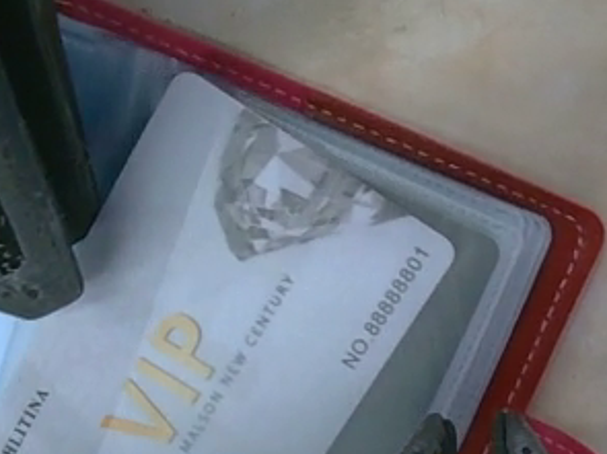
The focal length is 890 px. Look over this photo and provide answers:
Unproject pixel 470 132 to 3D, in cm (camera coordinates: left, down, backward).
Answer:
(-3.0, -1.7, -15.8)

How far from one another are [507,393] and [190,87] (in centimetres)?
7.7

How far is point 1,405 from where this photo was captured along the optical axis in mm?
171

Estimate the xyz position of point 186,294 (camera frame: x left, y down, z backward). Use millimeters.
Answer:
(19, 12, -158)

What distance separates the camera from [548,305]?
157mm

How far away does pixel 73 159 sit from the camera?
0.147 m

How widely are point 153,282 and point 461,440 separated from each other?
0.062 meters

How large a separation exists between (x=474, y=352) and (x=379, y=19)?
0.060m

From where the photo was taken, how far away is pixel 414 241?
14.8 cm

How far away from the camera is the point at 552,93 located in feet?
0.505

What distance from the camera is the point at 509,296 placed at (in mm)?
153

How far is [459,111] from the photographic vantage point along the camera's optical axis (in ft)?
0.518

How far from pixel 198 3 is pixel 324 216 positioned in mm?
45

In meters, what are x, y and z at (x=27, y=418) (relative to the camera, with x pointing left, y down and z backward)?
(0.048, 0.035, -0.170)

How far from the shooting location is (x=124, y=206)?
160 mm

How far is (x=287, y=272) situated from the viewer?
15.3 centimetres

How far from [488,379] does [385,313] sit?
0.082 ft
